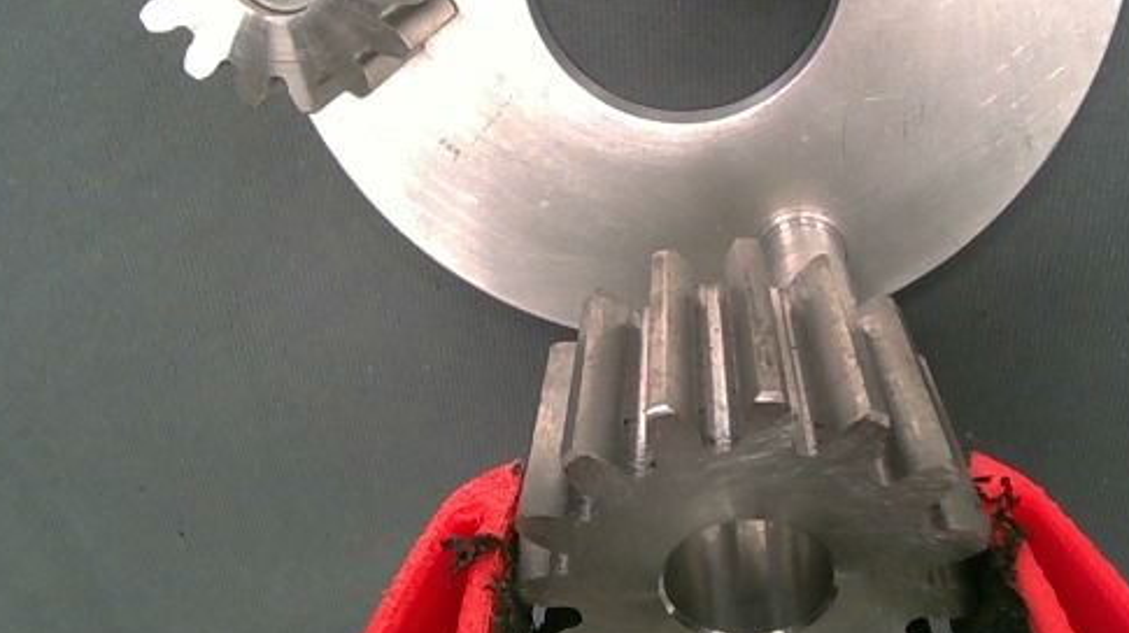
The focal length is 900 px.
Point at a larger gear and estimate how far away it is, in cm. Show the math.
Position in the image: (753, 508)
Endpoints: (519, 514), (955, 442)
Apparent span = √((955 - 519)² + (514 - 442)²) = 442 px
True span ≈ 3.7 cm
Depth = focal length · true span / apparent span = 900 · 3.7 / 442 = 7.5 cm
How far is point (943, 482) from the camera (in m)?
0.07
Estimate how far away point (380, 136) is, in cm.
15.3
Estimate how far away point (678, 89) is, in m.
0.15
